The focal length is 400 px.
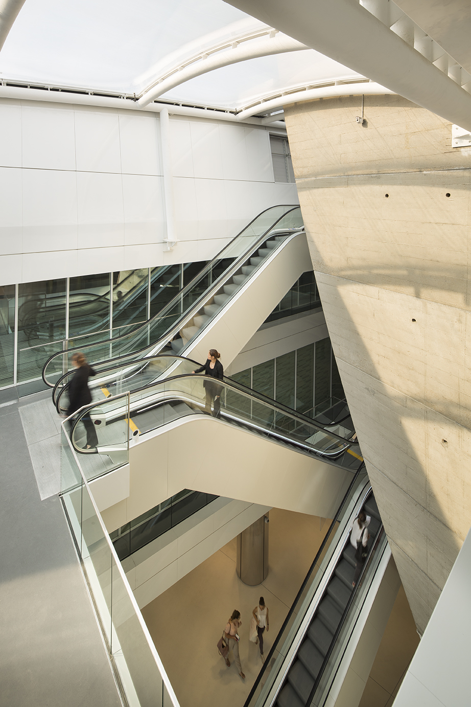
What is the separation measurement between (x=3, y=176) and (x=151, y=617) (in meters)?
13.5

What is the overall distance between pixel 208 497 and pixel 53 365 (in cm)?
701

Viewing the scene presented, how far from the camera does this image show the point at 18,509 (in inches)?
222

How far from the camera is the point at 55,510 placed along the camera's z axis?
5.69m

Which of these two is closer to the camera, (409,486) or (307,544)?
(409,486)

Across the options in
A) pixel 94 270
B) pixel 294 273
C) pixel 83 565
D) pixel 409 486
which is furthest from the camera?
pixel 294 273

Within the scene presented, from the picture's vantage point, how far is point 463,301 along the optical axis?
5941 millimetres

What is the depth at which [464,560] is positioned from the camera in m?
3.03

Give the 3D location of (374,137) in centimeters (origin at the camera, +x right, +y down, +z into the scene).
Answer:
(233, -362, 677)

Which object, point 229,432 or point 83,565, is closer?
point 83,565

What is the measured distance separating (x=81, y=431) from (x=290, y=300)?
11870mm

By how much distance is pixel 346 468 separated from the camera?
498 inches

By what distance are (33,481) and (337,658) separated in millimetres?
7441

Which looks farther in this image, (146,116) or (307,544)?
(307,544)

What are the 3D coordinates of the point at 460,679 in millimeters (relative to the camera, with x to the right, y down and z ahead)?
(1453, 2104, 2611)

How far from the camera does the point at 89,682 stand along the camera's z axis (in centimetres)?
372

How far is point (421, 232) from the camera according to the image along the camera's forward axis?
6.29 meters

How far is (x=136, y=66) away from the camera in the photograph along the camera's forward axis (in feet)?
28.8

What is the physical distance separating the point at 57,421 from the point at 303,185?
704 centimetres

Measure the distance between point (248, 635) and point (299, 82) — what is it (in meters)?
15.7

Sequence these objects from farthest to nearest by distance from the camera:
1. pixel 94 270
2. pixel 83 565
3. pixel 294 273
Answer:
pixel 294 273 → pixel 94 270 → pixel 83 565

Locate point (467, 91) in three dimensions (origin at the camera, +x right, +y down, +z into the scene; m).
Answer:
(1.48, -1.68, 2.58)

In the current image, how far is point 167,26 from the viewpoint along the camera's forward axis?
728 centimetres
